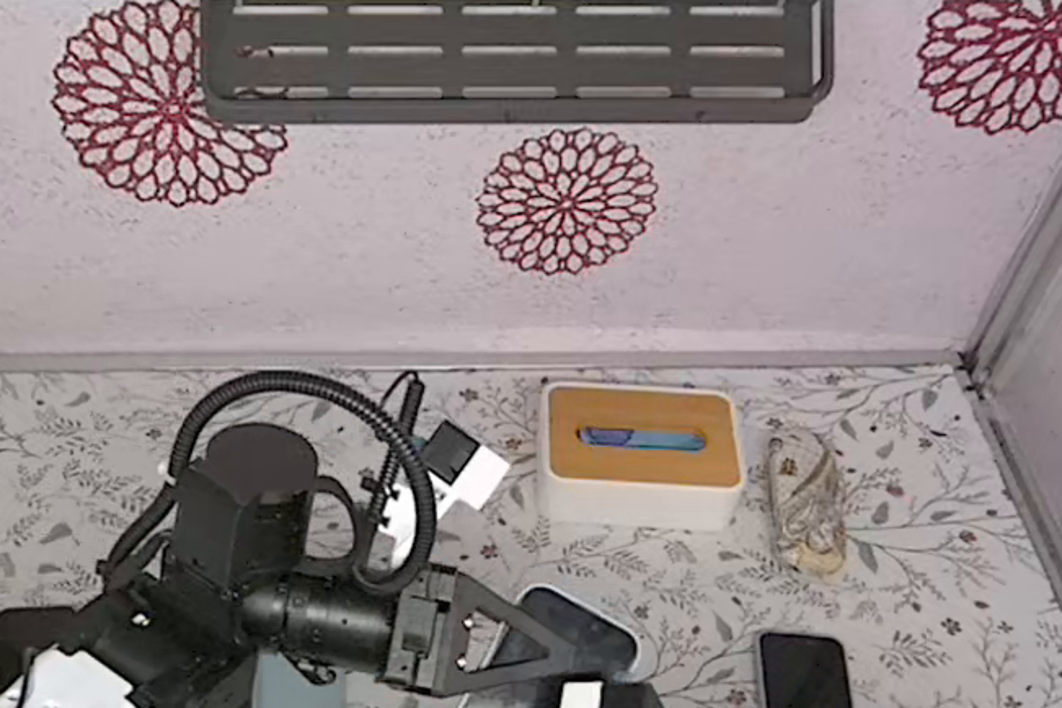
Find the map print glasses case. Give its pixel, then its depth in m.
(803, 480), 1.104 m
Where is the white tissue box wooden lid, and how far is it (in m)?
(610, 455), 1.104 m
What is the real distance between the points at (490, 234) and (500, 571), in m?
0.333
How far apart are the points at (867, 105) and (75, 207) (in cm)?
71.8
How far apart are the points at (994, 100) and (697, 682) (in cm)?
57.3
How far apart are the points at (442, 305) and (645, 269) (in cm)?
20.4
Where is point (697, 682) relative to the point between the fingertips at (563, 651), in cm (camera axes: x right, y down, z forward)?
16.8, 7.5, 34.3
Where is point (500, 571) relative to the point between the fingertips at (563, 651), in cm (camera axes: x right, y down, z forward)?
1.3, -1.1, 41.9
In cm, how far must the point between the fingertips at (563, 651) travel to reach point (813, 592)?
49.1
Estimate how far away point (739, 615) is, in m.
1.050
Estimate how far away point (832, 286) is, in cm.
122.8
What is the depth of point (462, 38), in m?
0.949
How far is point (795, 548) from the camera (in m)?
1.063
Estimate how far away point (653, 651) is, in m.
1.028
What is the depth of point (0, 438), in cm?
117.5
